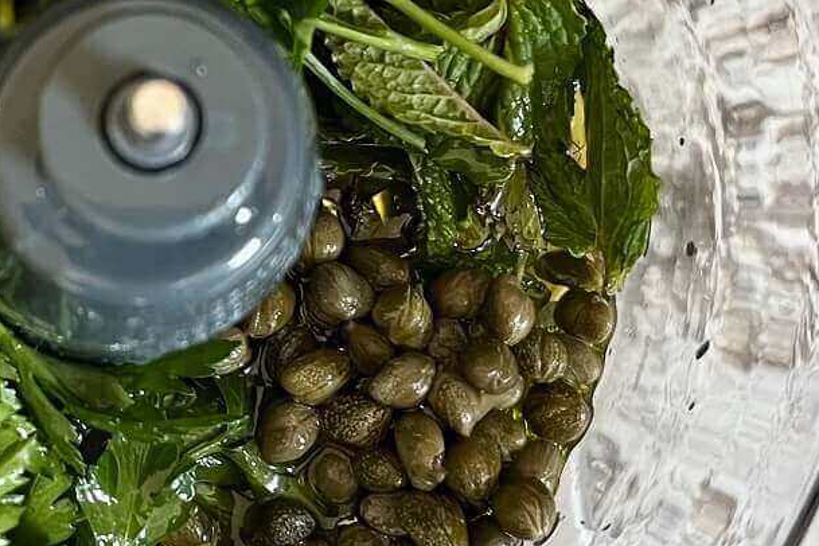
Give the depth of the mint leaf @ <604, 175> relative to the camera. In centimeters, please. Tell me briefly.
About 31.3 cm from the camera.
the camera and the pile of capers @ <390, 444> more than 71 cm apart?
no
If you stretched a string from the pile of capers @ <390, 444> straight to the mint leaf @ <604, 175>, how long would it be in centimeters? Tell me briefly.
Around 4.9 cm, point to point.
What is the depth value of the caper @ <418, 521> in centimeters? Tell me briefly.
Roughly 32.8 cm from the viewpoint.
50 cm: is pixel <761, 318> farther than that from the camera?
no
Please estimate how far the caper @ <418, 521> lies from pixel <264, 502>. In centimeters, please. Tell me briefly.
The distance is about 2.1 cm.
